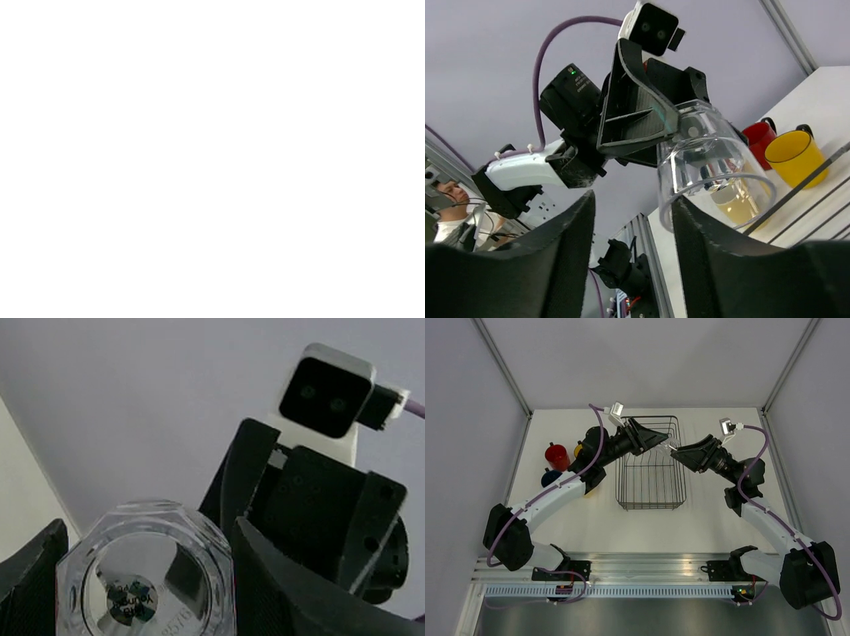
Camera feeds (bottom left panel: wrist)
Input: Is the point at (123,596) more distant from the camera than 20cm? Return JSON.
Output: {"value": false}
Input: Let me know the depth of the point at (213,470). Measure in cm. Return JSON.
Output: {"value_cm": 73.6}
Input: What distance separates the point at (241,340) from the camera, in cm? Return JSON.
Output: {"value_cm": 66.4}
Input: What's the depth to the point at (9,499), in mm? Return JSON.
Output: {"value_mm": 596}
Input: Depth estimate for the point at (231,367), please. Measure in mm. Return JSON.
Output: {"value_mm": 678}
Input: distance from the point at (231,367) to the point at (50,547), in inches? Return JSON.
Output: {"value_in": 23.2}
